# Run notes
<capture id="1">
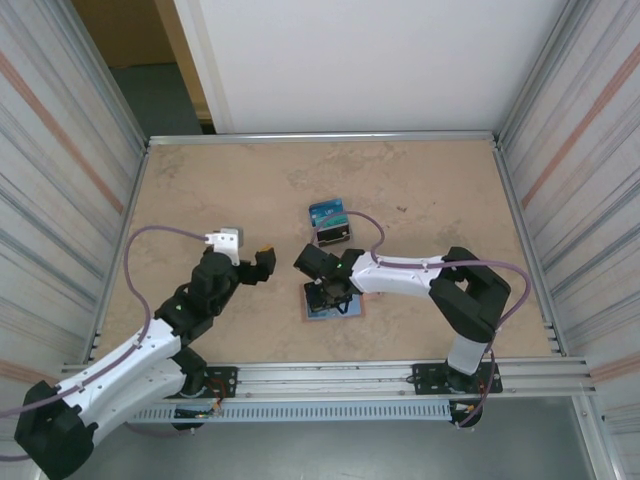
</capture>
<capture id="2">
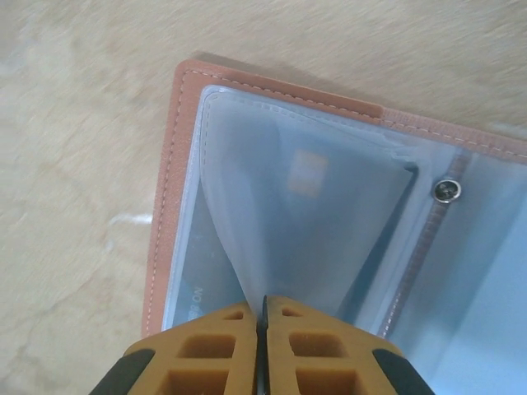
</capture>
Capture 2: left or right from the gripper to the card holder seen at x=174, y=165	left
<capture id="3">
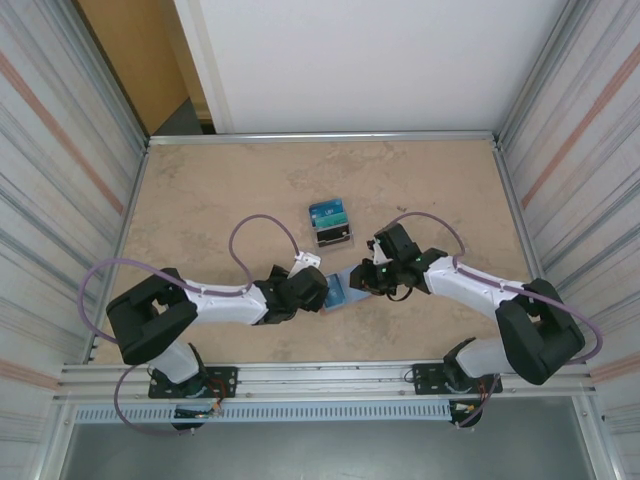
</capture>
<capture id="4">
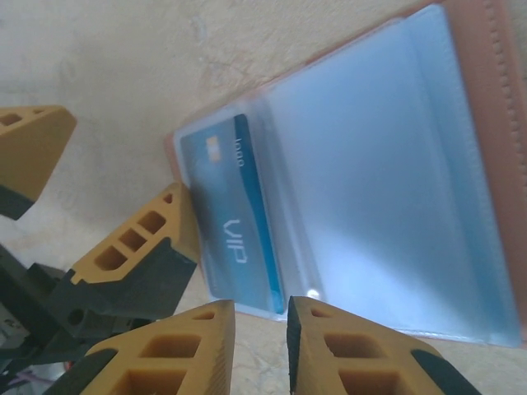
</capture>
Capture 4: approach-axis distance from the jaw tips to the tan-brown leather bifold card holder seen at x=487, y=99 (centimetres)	2.6
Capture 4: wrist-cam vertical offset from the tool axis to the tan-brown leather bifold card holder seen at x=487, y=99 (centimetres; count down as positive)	-5.6
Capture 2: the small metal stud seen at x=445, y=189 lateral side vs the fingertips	right
